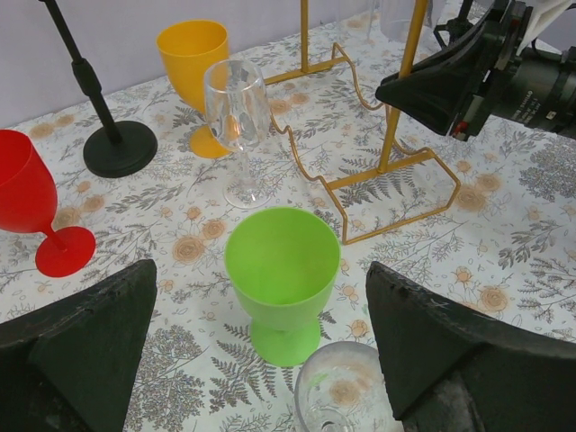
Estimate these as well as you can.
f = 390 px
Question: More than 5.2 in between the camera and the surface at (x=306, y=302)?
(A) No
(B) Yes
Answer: (B)

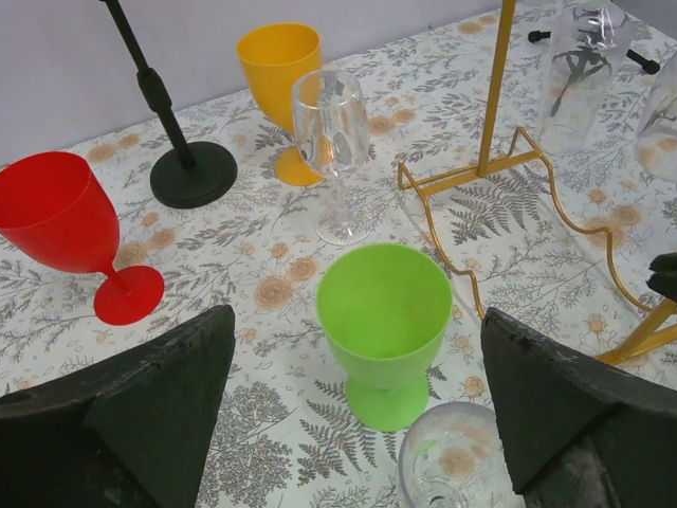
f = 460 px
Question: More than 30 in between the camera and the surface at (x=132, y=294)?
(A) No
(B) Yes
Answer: (A)

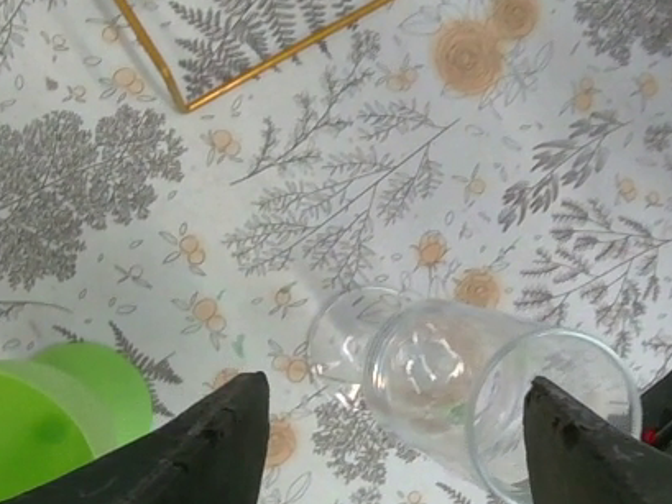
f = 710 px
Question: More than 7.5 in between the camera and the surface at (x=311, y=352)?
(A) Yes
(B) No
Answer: (A)

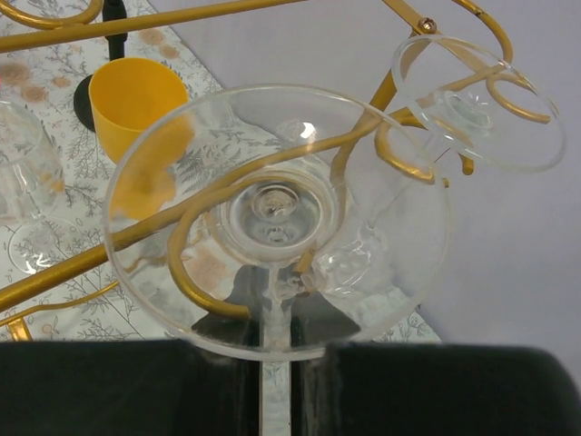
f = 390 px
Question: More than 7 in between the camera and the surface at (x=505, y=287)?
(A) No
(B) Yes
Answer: (B)

